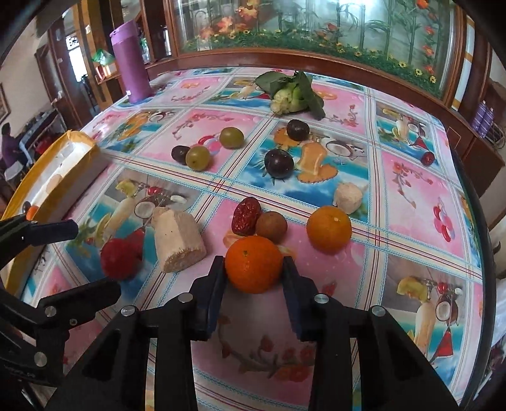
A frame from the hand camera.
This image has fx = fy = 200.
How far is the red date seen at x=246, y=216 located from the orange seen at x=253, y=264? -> It comes to 0.042 meters.
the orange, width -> I'd say 0.033 meters.
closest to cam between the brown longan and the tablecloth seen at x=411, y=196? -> The brown longan is closest.
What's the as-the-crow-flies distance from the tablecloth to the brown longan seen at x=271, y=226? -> roughly 0.165 meters
